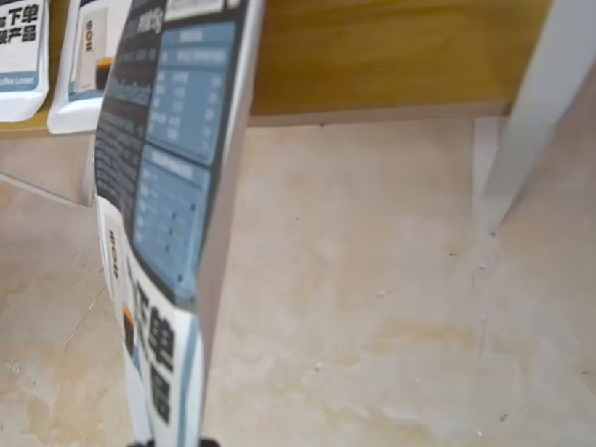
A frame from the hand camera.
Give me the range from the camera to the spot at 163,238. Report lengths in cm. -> 7.9 cm
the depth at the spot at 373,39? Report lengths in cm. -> 17.2 cm
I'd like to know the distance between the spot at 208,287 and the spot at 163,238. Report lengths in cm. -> 1.2 cm
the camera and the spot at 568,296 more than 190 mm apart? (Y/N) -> Y
